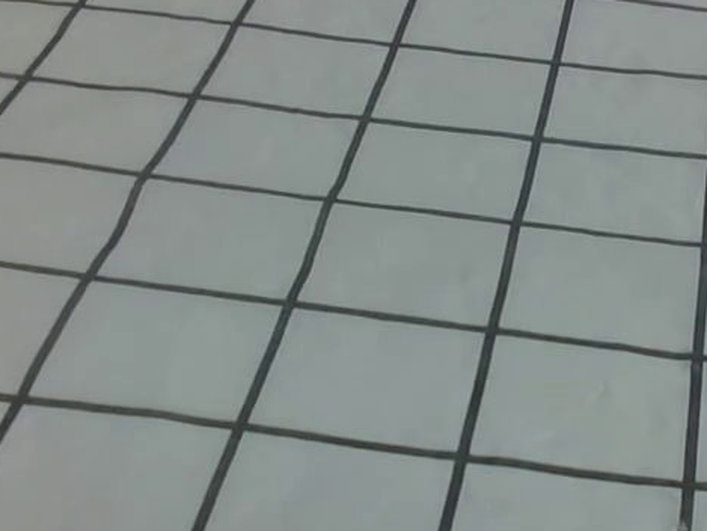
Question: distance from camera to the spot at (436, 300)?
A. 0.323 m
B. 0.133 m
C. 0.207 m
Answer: A.

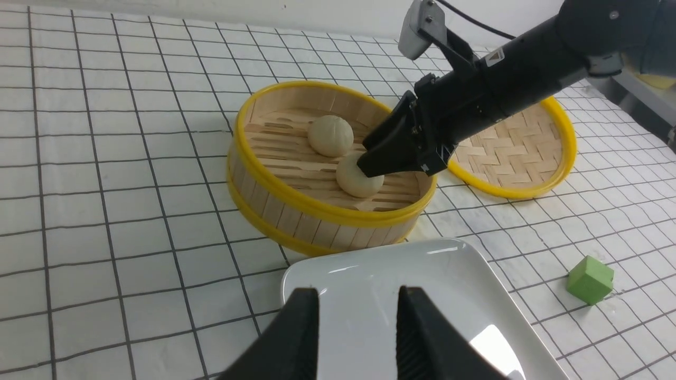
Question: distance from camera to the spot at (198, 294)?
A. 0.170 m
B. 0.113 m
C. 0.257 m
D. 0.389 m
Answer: D.

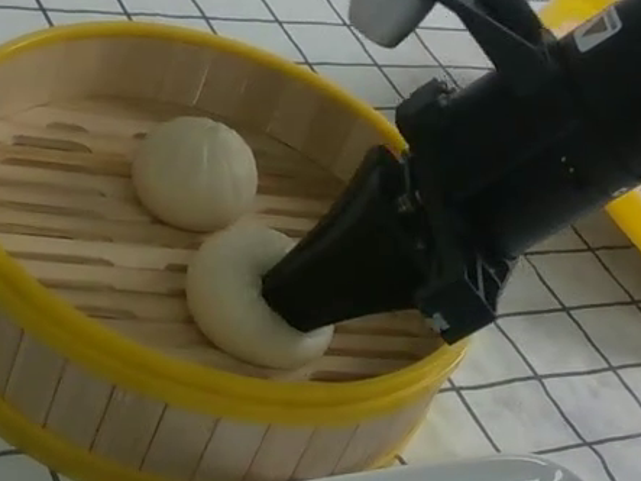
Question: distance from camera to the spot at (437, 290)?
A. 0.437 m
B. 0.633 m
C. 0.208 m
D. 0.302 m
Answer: A.

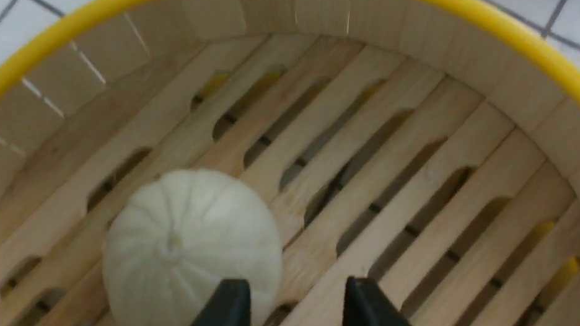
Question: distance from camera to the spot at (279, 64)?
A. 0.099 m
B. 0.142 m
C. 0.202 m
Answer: C.

